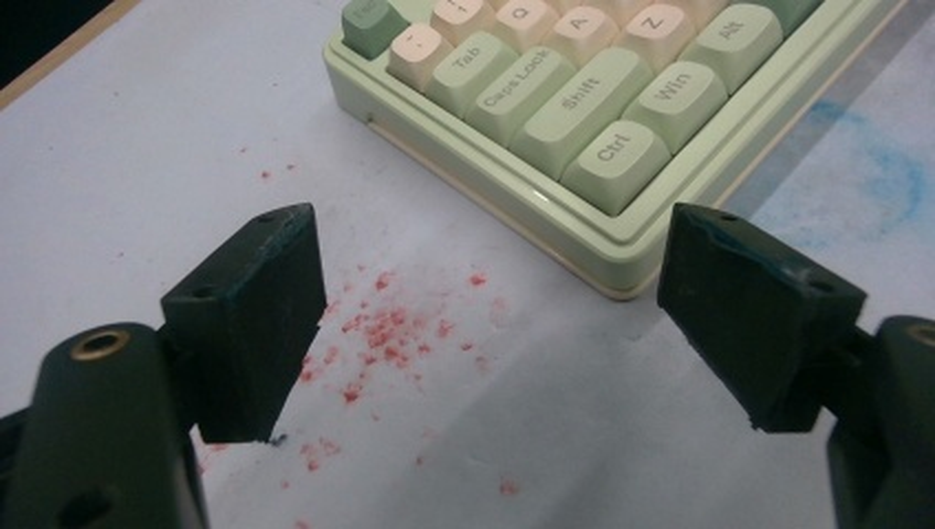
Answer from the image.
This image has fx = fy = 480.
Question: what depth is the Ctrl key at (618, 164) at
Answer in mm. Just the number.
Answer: 115

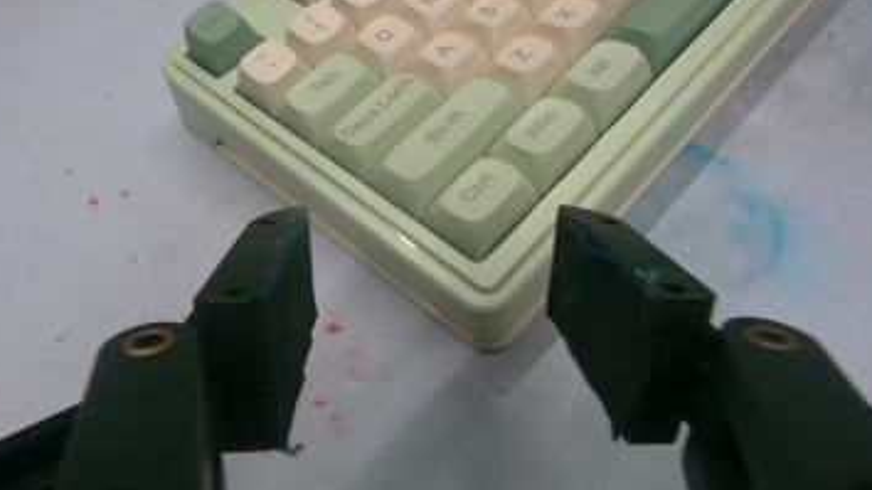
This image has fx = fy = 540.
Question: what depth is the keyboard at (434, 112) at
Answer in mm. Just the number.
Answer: 136

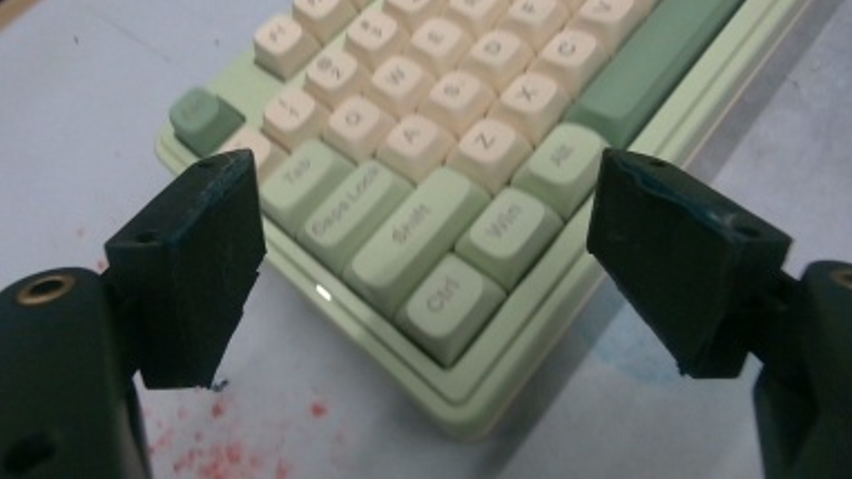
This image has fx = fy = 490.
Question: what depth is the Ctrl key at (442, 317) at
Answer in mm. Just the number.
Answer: 110

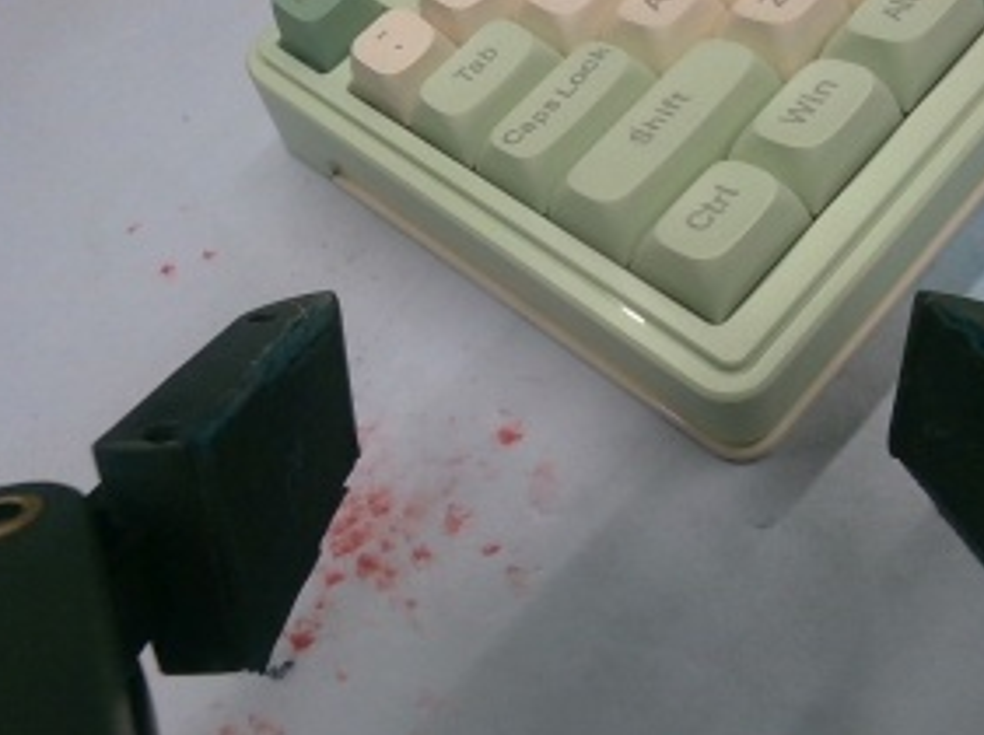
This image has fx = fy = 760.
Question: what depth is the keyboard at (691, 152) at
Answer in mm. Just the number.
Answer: 119

